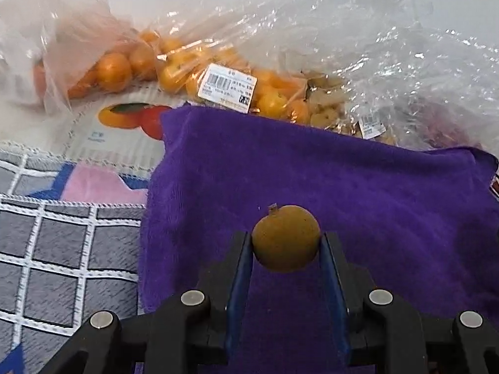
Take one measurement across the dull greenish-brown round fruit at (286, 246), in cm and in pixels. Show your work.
Physical size ≈ 2.7 cm
Opposite edges: (286, 205), (286, 272)
Size in pixels = 272 - 205 = 67 px
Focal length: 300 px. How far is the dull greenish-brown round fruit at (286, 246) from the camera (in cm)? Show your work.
Depth = focal length × physical size / size in pixels = 300 × 2.7 / 67 = 12.1 cm
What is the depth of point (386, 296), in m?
0.076
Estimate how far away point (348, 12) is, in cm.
30.3
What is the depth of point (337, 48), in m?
0.314
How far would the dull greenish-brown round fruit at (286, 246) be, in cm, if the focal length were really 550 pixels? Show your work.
Depth = focal length × physical size / size in pixels = 550 × 2.7 / 67 = 22.2 cm
